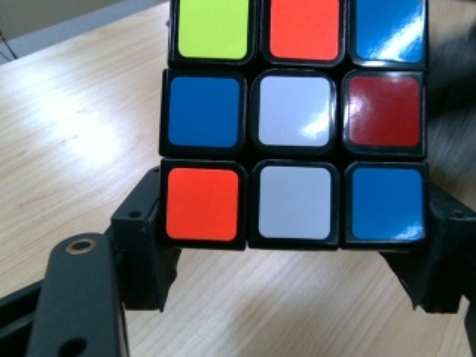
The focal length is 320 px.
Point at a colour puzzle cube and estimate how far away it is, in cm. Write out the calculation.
Pixel: (295, 167)
Endpoints: (161, 124), (424, 124)
Size in pixels = 424 - 161 = 263 px
Real size ≈ 6.3 cm
Depth = focal length · real size / size in pixels = 320 · 6.3 / 263 = 7.7 cm
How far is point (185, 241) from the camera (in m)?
0.07
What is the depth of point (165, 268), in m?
0.08
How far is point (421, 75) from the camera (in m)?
0.08
